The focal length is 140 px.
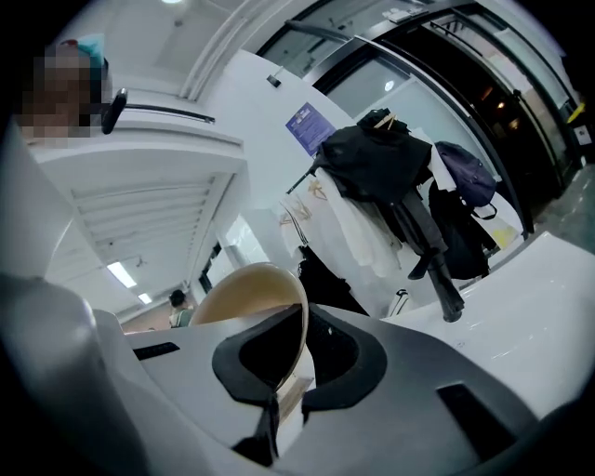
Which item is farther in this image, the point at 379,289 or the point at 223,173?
the point at 223,173

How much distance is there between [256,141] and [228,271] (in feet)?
4.696

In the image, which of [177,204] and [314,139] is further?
[177,204]

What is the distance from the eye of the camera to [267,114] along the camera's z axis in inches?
46.50

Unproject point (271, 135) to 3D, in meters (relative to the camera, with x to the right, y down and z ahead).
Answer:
(-0.331, -1.028, 1.216)

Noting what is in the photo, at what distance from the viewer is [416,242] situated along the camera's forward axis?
557 mm

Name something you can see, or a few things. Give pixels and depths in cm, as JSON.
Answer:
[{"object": "tan round bowl", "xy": [248, 290], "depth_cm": 13.3}]

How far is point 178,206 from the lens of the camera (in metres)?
1.691

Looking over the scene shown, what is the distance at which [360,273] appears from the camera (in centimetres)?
109.7

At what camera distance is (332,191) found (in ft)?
2.282

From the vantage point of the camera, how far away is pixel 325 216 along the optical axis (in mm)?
1147

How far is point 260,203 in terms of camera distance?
1474mm

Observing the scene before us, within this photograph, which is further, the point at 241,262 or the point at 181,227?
the point at 181,227

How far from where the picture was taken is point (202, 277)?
3.972 meters

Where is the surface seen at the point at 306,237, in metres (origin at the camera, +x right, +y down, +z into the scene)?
(0.017, 0.003, 0.901)

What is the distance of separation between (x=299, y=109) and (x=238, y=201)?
1254 millimetres

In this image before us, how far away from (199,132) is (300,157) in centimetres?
110.5

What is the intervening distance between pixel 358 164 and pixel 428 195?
0.422 metres
